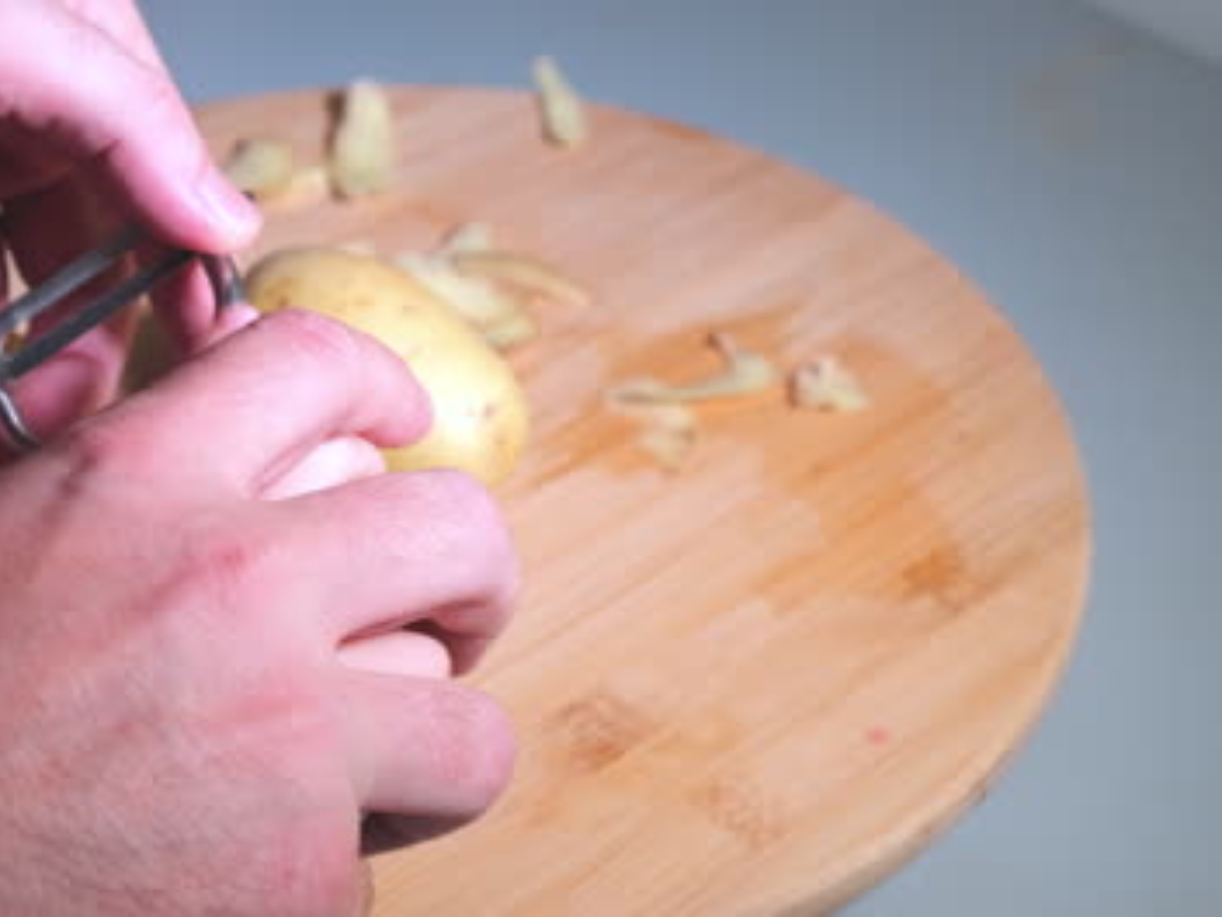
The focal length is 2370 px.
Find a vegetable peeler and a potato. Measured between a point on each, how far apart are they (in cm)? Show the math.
Vegetable peeler: pixel (19, 359), depth ≈ 48.8 cm
Potato: pixel (421, 345), depth ≈ 57.1 cm
Offset in the image plane ≈ 8.4 cm
Depth offset = 57.1 - 48.8 = 8.3 cm
Distance = √(offset in the image plane² + depth offset²) = √(8.4² + 8.3²) = 11.8 cm
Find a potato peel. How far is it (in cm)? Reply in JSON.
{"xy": [720, 383], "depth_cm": 61.1}
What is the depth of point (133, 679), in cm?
38.6
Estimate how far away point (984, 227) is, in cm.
73.7
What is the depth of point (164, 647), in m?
0.388
